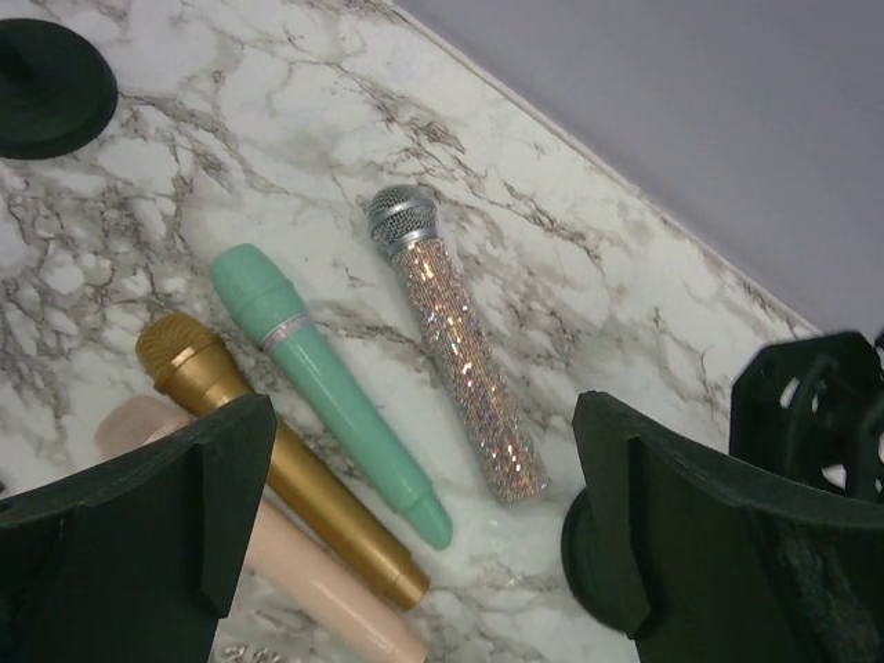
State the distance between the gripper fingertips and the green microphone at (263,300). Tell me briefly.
From the end effector fingertips to the green microphone at (263,300) it is 22.7 cm.
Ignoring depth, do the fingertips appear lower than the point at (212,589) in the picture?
No.
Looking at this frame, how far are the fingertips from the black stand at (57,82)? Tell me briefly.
The gap between the jaw tips and the black stand at (57,82) is about 40.8 cm.
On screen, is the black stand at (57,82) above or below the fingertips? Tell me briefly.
In the photo, the black stand at (57,82) is above the fingertips.
